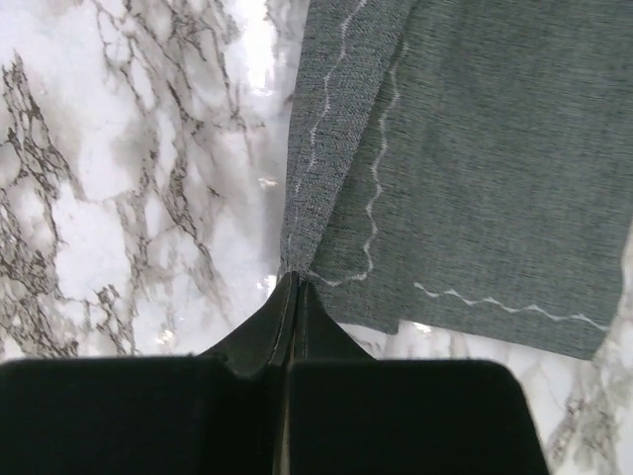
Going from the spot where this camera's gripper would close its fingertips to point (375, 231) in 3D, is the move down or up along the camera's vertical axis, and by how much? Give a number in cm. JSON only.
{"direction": "up", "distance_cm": 2.4}

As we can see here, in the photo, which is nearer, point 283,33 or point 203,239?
point 283,33

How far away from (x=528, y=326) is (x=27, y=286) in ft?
0.912

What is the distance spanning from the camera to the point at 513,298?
0.687 ft

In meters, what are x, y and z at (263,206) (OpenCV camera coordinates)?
(-0.030, -0.019, 0.209)

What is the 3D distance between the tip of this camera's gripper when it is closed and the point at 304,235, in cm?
2.2

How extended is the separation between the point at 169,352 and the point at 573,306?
22.6 cm

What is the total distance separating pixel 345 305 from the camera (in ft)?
0.628

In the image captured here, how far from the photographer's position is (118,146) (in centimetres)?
19.9

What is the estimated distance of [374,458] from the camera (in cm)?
3.0

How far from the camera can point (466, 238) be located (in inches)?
8.24

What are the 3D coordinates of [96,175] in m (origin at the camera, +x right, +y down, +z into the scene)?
(-0.117, -0.035, 0.202)

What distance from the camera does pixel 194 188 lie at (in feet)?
0.674

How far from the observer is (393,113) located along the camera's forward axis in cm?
18.3

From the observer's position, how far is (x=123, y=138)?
198 mm

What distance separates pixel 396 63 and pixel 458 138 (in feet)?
0.161

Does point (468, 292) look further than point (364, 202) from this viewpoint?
Yes

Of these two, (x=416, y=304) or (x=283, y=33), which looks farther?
(x=416, y=304)

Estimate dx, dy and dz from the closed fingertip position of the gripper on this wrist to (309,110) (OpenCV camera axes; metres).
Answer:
(0.002, -0.074, 0.014)

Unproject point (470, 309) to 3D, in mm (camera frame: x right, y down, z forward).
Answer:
(83, 37, 213)

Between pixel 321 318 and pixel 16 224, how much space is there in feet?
0.641

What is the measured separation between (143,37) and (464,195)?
0.591 feet

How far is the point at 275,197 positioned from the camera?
208mm

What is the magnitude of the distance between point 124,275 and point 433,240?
0.172 m

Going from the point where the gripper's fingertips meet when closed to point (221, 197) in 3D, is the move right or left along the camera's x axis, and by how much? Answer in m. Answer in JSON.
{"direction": "left", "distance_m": 0.046}
